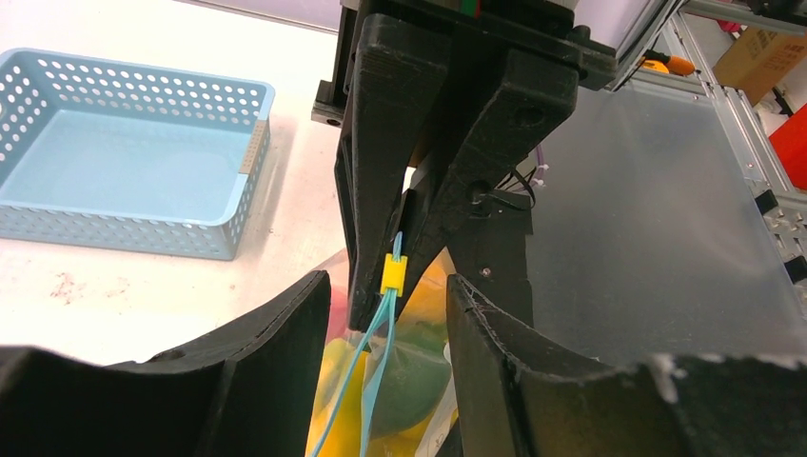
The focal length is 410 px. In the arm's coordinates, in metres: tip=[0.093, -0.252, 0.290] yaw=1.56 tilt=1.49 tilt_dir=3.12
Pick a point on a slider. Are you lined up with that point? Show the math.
Slider: at (392, 274)
Spot straight below the gripper: (387, 280)
Offset right in the picture ~ 0.001 m
Offset up in the picture ~ 0.000 m
Picture right, in the arm's axes = (cos(yaw), sin(yaw)) = (cos(1.56), sin(1.56)) = (0.011, 1.000)
Picture up, in the arm's axes = (-sin(yaw), cos(yaw)) = (-1.000, 0.011)
Move = offset right * picture right + offset up * picture up = 0.001 * (0.011, 1.000) + 0.000 * (-1.000, 0.011) = (0.000, 0.001) m
Goal = tip + move = (0.093, -0.252) + (0.000, 0.001) = (0.093, -0.251) m
Distance to move = sqrt(0.000**2 + 0.001**2) = 0.001 m
Lined up (within 0.02 m)? 0.001 < 0.02, so yes
